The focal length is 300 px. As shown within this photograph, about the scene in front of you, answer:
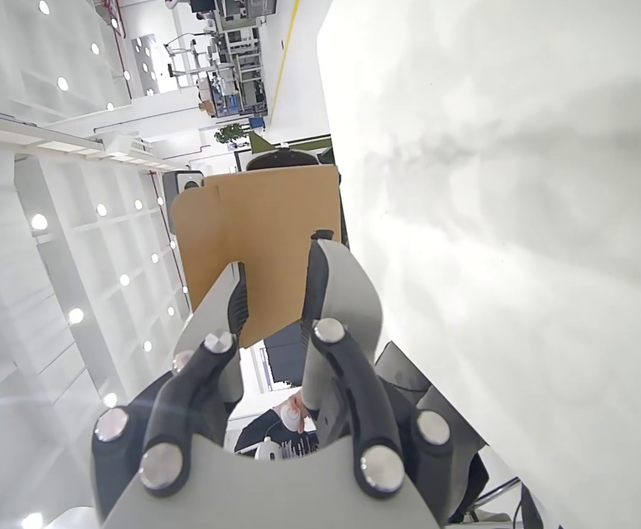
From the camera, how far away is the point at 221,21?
3.147 meters

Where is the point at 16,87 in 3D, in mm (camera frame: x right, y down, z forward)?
(-3742, -2197, 2928)

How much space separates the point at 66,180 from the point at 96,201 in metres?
0.542

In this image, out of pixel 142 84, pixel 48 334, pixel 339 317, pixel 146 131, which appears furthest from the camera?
pixel 142 84

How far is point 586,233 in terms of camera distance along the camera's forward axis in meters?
0.187

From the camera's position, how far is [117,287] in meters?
4.377

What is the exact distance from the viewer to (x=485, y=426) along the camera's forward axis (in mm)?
343

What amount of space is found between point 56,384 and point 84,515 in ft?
14.063

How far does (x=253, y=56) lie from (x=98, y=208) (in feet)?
11.007

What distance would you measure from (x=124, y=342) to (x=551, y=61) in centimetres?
552.3

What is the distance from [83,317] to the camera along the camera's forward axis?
12.510 ft

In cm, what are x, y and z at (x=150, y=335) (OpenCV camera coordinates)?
(-310.1, 128.4, 497.9)

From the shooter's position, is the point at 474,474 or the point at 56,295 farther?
the point at 56,295

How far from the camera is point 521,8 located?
182 millimetres

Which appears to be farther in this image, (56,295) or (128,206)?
(128,206)

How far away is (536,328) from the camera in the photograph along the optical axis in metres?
0.244

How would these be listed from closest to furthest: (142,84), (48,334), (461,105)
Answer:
(461,105), (48,334), (142,84)

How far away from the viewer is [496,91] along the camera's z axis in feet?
0.730

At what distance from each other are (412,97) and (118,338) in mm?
5315

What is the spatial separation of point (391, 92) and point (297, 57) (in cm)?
274.9

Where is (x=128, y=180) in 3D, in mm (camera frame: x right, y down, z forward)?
(-3641, -1613, 5098)

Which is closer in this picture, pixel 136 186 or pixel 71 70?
pixel 71 70

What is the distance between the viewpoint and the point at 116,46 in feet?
15.263
